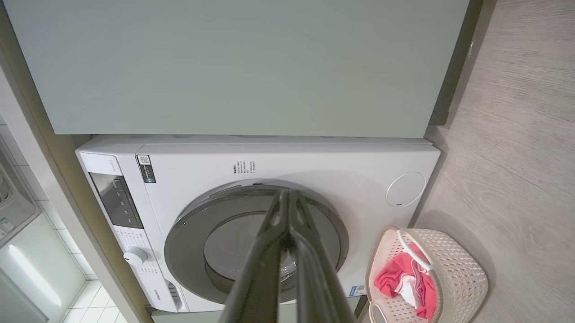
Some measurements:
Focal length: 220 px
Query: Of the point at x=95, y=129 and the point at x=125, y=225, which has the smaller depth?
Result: The point at x=95, y=129.
